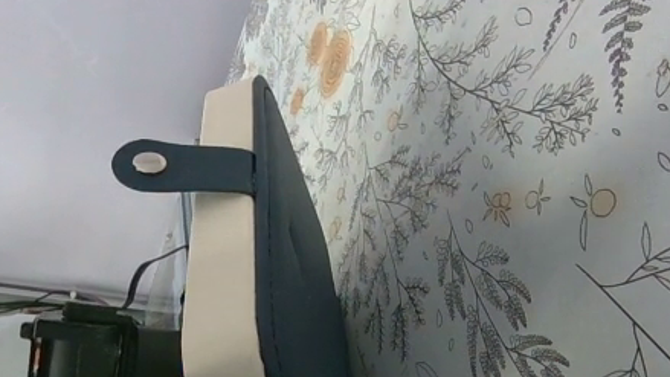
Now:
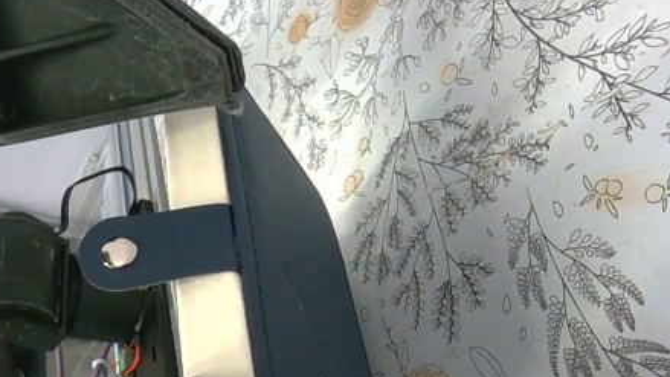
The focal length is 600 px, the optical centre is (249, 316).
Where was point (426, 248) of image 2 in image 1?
[384, 277]
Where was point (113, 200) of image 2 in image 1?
[179, 275]
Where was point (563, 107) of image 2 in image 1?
[468, 135]
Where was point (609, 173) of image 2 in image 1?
[501, 187]
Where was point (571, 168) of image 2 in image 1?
[476, 188]
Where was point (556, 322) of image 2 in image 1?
[473, 329]
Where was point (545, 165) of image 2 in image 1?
[458, 188]
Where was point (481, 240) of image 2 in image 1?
[419, 263]
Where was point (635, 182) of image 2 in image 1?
[518, 192]
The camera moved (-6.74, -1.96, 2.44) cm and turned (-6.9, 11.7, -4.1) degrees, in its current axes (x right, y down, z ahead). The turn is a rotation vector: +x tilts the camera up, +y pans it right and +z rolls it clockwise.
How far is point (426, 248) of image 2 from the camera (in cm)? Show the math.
In image 1: (384, 277)
Lens distortion: small
With the camera's turn undone = (384, 277) rotated by (6.9, -11.7, 4.1) degrees = (265, 211)
Disparity in x = 265 - 426 = -161 px
Pixels from centre = 265 - 249 = 16 px
Depth = (focal length * move right - pixels from centre * move ahead) / disparity = (600 * (-6.74) - 16 * 2.44) / (-161) = (-4044 - 39.04) / (-161) = -4083.04 / (-161) = 25.4 cm
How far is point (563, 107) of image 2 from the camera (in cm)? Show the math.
In image 1: (468, 135)
Lens distortion: small
With the camera's turn undone = (468, 135) rotated by (6.9, -11.7, 4.1) degrees = (358, 77)
Disparity in x = 358 - 563 = -205 px
Pixels from centre = 358 - 249 = 109 px
Depth = (focal length * move right - pixels from centre * move ahead) / disparity = (600 * (-6.74) - 109 * 2.44) / (-205) = (-4044 - 265.96) / (-205) = -4309.96 / (-205) = 21.0 cm
